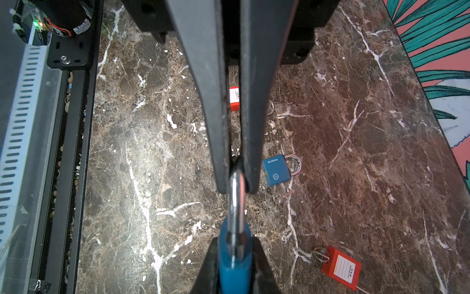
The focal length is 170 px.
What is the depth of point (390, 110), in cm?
36.1
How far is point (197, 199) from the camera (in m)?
0.28
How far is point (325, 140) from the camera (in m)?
0.33
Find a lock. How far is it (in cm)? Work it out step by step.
Pixel: (278, 174)
Opposite edges: (278, 155), (286, 180)
Span in pixels = √((286 - 278)² + (180 - 155)²) = 26 px
True span ≈ 4.4 cm
Distance from the camera = focal length · true span / span in pixels = 170 · 4.4 / 26 = 28.8 cm
